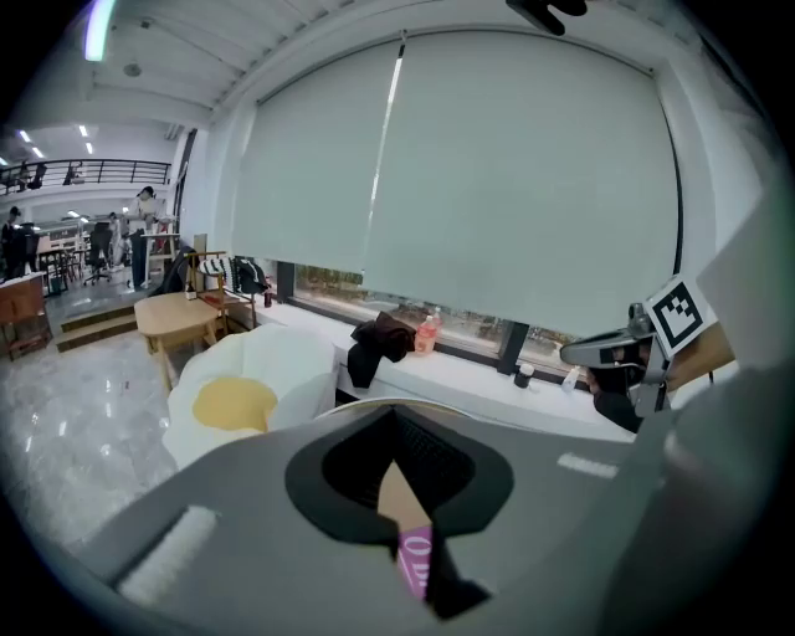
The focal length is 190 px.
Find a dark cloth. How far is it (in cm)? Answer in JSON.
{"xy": [379, 342], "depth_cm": 86.1}
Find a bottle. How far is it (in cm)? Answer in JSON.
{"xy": [429, 334], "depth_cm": 95.8}
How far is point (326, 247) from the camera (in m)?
1.09
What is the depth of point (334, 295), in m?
1.38
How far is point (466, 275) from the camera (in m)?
0.81
